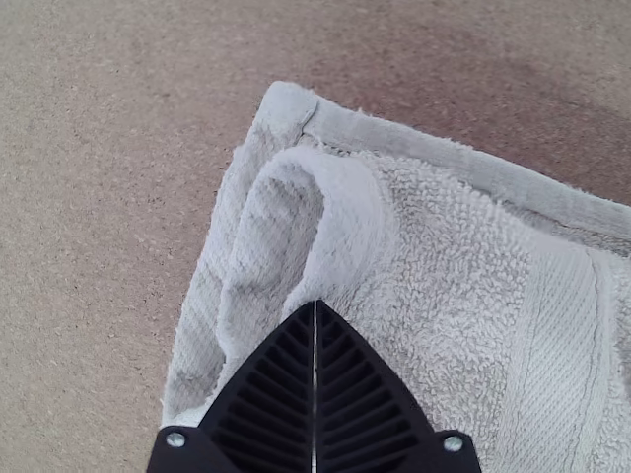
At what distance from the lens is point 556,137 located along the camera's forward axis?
16.4 cm

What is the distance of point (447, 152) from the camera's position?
161 millimetres

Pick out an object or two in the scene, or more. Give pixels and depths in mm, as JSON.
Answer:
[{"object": "towel", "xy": [444, 237], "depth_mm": 161}]

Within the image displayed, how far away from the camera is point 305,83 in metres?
0.17

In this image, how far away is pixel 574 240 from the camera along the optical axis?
6.36 inches

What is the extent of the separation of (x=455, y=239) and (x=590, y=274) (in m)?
0.05

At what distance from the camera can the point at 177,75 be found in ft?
0.56

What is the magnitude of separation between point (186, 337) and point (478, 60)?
130mm

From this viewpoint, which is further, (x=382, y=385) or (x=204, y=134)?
(x=204, y=134)

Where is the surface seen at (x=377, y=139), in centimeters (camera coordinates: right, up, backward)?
(1.7, 3.3, -16.3)

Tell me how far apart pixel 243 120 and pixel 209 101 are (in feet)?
0.04

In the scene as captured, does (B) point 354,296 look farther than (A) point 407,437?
Yes

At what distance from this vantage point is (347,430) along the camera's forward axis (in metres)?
0.11

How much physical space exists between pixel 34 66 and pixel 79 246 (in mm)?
77

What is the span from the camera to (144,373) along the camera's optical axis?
0.570ft

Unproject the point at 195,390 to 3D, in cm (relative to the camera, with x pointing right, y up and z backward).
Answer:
(-4.0, -4.4, -16.1)

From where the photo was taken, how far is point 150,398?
0.570 ft
